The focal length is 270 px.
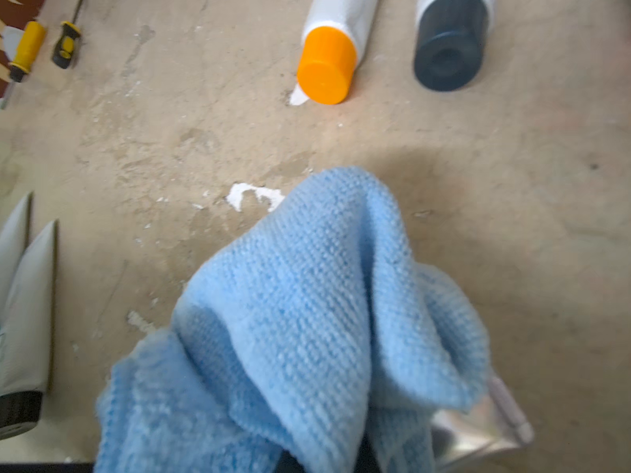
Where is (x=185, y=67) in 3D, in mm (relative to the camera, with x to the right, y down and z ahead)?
(-108, -132, 225)

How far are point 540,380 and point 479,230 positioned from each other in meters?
0.052

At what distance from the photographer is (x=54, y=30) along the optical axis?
401 millimetres

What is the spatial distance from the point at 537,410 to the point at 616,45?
0.428 ft

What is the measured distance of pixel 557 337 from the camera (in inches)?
3.46

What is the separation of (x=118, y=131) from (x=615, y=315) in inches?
13.56

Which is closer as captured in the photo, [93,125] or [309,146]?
[309,146]

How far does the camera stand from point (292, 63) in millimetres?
171

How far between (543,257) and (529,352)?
32 millimetres

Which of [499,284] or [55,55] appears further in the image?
[55,55]

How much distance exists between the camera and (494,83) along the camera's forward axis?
11.4 centimetres

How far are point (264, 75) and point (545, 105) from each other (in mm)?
157

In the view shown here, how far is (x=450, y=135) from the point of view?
0.387 ft

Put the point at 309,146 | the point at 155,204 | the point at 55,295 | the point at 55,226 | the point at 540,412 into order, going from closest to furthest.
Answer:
the point at 540,412 < the point at 309,146 < the point at 155,204 < the point at 55,295 < the point at 55,226

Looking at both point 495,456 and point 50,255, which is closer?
point 495,456

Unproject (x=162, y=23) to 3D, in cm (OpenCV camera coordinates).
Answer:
(-14.8, -19.3, 26.1)

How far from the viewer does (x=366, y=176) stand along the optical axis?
79 millimetres

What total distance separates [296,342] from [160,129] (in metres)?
0.223

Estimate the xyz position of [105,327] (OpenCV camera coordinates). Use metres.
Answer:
(-0.150, 0.060, 0.194)

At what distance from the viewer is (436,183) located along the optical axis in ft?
0.380

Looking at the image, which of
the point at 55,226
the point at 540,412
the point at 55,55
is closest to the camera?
the point at 540,412

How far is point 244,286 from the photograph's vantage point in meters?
0.076

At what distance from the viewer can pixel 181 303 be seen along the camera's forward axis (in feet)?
0.290
